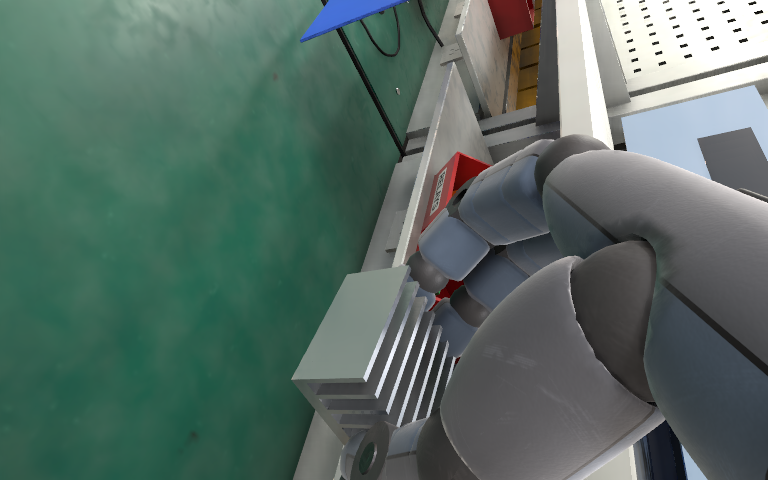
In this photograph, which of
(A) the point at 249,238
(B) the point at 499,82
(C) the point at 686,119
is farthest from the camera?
(B) the point at 499,82

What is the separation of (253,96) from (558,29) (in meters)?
0.342

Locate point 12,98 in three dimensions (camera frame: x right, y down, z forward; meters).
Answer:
(-0.263, -0.100, 0.353)

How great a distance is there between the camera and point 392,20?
1019mm

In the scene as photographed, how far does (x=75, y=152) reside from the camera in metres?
0.387

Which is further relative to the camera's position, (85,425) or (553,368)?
(85,425)

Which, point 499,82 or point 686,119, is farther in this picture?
point 499,82

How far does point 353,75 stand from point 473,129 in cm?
21.9

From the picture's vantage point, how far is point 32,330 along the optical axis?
0.341m

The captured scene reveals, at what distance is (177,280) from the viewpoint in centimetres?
45.2

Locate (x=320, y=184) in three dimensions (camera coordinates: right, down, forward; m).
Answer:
(-0.087, -0.076, 0.686)

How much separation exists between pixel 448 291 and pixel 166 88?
1.174ft

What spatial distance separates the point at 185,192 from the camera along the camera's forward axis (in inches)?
18.76

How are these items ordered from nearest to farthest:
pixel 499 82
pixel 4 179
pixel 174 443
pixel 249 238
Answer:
pixel 4 179 < pixel 174 443 < pixel 249 238 < pixel 499 82

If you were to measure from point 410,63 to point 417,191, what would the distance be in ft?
2.009

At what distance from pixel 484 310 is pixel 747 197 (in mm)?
95

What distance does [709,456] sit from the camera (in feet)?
0.172

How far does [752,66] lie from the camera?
70.4cm

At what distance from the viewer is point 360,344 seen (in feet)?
0.415

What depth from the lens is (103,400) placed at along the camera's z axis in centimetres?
37.6

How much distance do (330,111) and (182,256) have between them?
14.31 inches

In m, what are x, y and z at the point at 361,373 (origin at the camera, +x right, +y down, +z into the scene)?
(-0.005, 0.032, 0.118)
